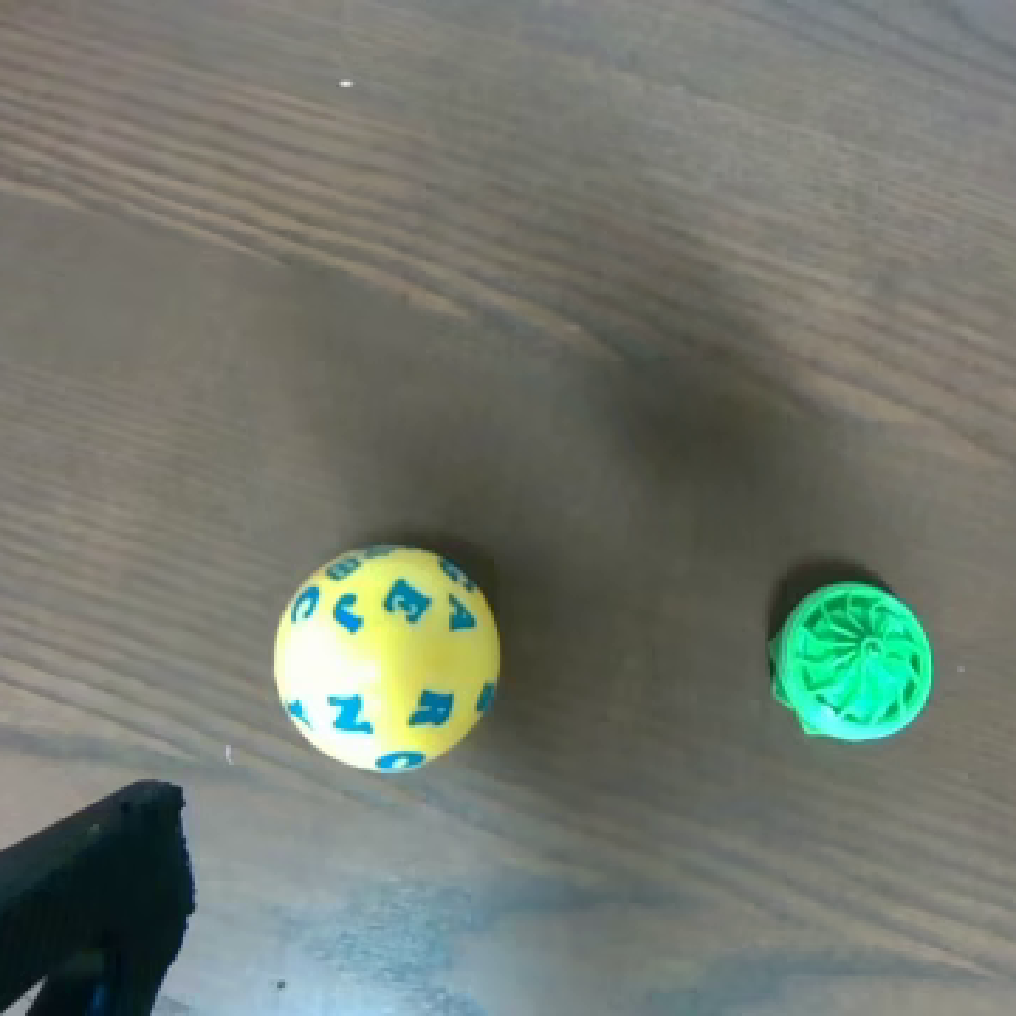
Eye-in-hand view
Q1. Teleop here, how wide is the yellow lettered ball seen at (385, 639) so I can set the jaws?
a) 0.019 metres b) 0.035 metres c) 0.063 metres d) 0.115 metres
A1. c) 0.063 metres

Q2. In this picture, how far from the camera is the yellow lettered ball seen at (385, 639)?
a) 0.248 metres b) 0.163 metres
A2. a) 0.248 metres

